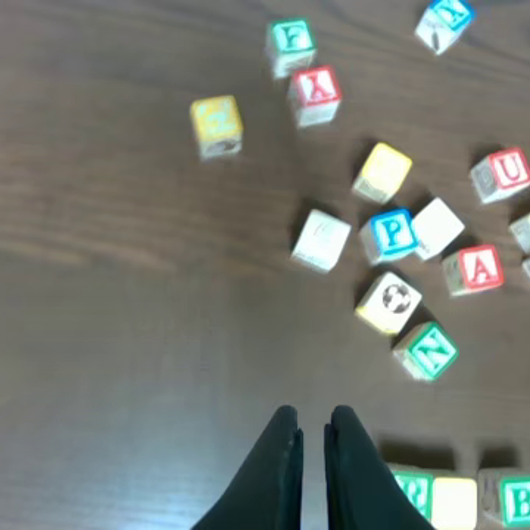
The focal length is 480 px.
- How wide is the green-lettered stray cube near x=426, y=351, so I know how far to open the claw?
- 1.4 inches
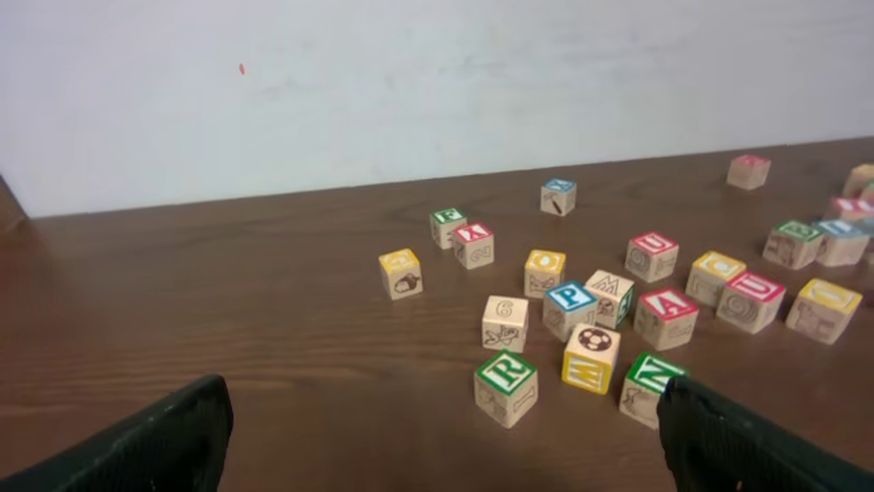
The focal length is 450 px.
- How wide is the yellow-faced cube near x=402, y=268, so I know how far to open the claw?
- 1.3 inches
